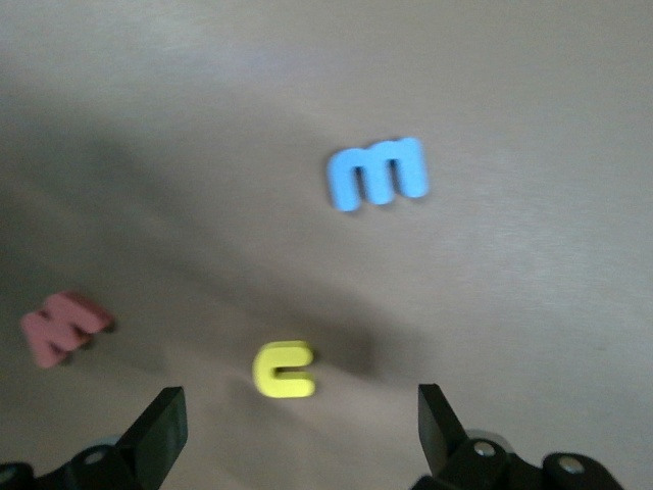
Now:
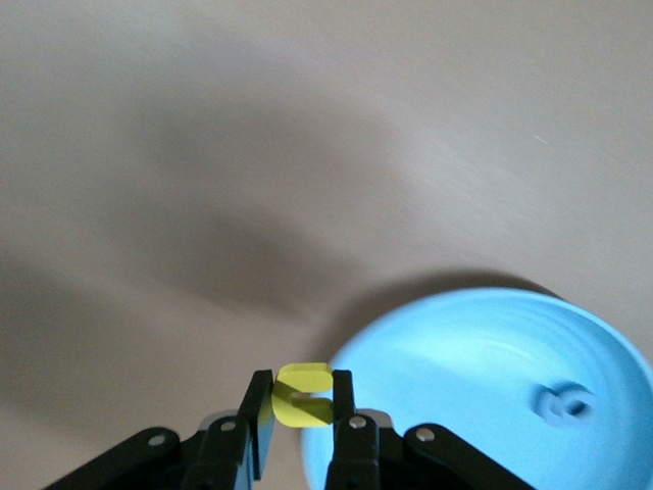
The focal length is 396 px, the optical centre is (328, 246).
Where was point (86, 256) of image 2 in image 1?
[575, 397]
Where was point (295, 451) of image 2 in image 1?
out of view
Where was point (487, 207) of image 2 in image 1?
out of view
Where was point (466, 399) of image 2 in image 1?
out of view
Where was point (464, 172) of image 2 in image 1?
out of view
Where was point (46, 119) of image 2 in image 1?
[570, 223]
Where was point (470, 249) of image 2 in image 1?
out of view
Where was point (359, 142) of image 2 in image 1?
out of view
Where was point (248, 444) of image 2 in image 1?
on the gripper
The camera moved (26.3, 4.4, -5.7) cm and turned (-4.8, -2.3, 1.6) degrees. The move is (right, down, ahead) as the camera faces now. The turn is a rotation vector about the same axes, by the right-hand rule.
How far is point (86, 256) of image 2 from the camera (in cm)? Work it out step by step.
Match in image 1: (575, 397)
Lens distortion: small
Corrected for the turn = (575, 397) rotated by (4.8, 2.3, -1.6) degrees = (594, 356)
Shift in x = 594 - 86 = 508 px
Pixels from centre = 594 - 328 = 266 px
Depth = (focal length * move right - pixels from centre * move ahead) / shift = (396 * 26.3 - 266 * (-5.7)) / 508 = (10414.8 - (-1516.2)) / 508 = 11931 / 508 = 23.5 cm
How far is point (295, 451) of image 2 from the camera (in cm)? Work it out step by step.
Match in image 1: out of view, so can't triangulate
Estimated depth ≈ 25.4 cm
